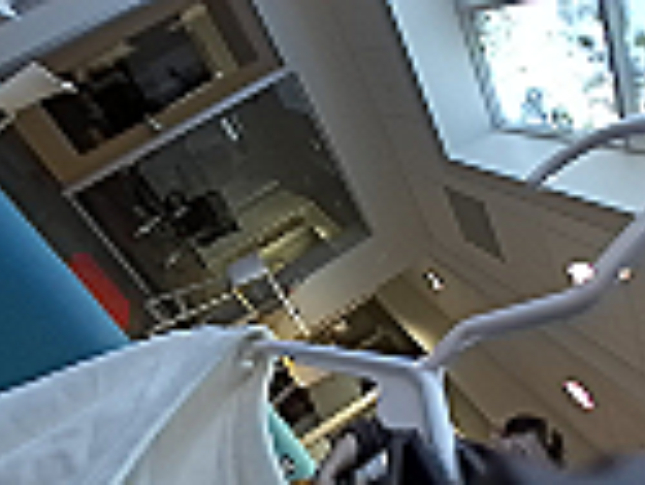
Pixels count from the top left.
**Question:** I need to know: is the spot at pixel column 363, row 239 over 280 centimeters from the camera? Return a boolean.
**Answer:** true

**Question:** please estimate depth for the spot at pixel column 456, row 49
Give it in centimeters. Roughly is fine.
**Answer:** roughly 372 centimeters

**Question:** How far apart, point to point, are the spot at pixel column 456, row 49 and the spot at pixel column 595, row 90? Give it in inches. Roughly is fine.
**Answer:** roughly 48 inches

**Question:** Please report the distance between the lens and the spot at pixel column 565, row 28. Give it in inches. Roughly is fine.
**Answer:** roughly 114 inches

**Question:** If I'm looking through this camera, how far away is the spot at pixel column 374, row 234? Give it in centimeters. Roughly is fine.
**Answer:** roughly 441 centimeters

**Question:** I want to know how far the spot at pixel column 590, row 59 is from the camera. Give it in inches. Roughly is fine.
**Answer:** roughly 111 inches

